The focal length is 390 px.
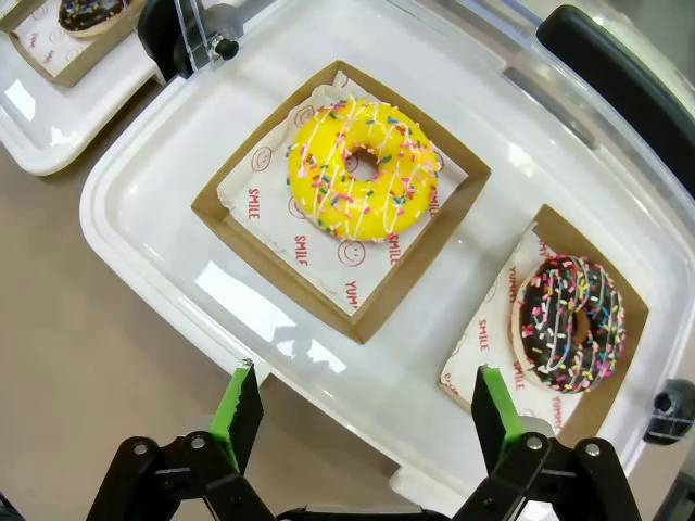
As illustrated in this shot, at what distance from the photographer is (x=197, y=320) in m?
0.216

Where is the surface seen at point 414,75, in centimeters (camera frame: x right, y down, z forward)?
(5.1, -14.9, 27.6)

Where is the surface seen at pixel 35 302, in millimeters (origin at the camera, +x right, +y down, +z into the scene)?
(-234, 25, 228)

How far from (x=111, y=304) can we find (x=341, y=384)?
165mm

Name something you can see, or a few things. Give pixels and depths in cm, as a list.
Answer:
- yellow sprinkled donut [361,169]: 24.3 cm
- dark sprinkled donut [572,321]: 22.7 cm

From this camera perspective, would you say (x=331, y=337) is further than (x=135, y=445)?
Yes

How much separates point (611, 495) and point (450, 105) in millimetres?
274

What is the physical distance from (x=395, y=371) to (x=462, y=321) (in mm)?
56

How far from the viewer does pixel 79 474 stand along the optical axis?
212mm

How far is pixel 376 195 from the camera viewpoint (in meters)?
0.225

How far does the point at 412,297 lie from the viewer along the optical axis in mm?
252

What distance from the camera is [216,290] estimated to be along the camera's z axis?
0.235 m

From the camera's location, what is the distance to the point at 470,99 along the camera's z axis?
27.8 centimetres

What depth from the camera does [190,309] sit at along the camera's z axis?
0.218m

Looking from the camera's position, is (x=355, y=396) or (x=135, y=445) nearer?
(x=135, y=445)

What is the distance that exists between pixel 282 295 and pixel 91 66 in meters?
0.248

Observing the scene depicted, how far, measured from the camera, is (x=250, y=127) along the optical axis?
25.7 centimetres

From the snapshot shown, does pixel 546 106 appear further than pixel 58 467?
Yes
